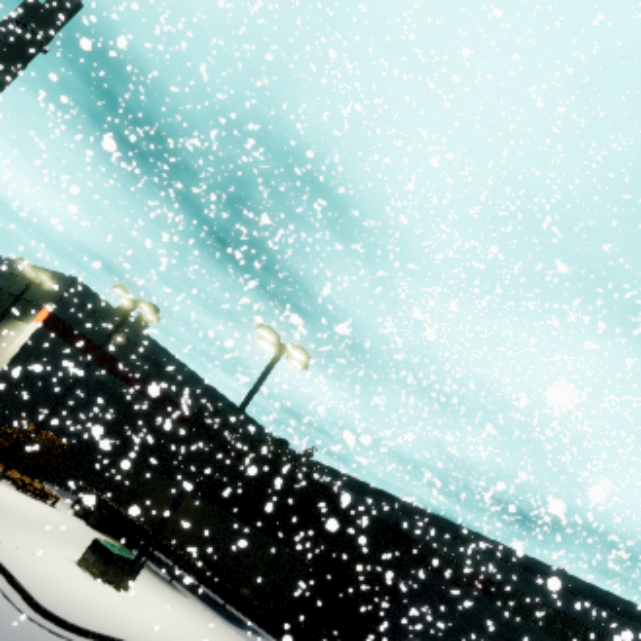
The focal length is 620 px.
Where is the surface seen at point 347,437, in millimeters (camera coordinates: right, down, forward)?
(378, 1545, 7847)

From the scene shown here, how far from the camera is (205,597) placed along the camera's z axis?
101ft

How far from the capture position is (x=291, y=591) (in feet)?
95.4

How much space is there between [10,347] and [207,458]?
892 inches

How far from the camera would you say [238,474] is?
5045 cm

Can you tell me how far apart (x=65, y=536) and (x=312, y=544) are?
42.7 feet

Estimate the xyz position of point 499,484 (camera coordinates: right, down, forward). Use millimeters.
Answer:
(3197, 2952, 10414)

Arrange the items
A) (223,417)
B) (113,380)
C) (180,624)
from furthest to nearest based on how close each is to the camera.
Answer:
(223,417), (113,380), (180,624)

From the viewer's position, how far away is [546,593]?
3428cm

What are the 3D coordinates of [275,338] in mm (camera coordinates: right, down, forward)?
(-1408, 850, 22604)

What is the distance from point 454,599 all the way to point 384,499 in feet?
31.8

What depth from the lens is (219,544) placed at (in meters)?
30.5

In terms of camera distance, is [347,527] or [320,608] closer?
[320,608]

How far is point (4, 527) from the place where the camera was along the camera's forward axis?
20.8m

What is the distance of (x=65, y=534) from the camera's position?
25.2 metres

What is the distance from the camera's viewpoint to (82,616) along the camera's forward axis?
50.5ft

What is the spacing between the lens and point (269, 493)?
36.9m

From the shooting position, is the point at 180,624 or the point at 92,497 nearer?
the point at 92,497

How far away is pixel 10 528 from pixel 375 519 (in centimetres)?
1944

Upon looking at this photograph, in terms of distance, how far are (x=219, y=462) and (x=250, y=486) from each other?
38.2ft

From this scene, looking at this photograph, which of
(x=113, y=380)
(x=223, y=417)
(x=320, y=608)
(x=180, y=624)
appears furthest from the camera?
(x=223, y=417)

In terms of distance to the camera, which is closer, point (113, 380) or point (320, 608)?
point (320, 608)

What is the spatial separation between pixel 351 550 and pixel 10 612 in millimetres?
22959
